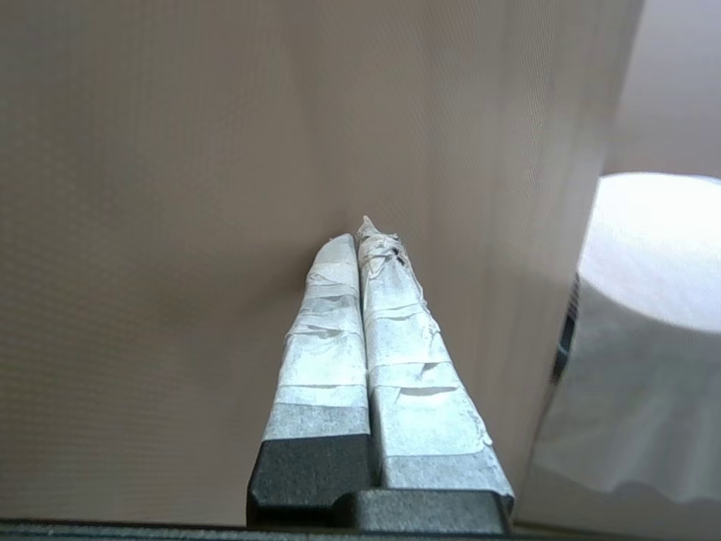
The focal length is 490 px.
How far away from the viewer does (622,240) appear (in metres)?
0.560

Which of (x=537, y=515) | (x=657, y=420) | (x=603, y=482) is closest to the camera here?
(x=657, y=420)

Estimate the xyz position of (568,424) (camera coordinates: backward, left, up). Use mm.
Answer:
(-571, -237, -176)

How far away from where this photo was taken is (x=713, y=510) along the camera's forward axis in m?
0.661

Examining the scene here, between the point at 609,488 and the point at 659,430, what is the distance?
136mm

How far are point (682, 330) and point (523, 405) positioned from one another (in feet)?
0.546

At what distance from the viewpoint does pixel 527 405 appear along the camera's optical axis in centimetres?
54.8

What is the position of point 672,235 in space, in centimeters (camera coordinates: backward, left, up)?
(-56.1, -34.3, 3.8)

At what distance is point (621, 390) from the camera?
0.525 metres

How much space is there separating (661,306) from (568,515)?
41.6 centimetres

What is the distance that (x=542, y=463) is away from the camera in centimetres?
63.4

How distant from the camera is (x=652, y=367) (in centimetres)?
50.2

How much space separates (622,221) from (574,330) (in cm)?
16.1

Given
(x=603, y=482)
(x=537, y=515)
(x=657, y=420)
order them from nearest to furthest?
(x=657, y=420) → (x=603, y=482) → (x=537, y=515)

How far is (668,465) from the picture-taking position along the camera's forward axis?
0.593m

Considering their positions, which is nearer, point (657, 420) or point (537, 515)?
point (657, 420)

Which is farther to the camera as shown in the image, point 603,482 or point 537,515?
point 537,515

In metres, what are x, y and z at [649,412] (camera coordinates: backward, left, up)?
(-0.538, -0.306, -0.151)

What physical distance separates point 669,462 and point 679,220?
28.1 cm

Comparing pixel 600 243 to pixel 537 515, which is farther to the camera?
pixel 537 515

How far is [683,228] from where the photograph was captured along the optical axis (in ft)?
1.864

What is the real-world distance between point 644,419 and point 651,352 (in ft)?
0.332

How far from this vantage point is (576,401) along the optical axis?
0.545 metres
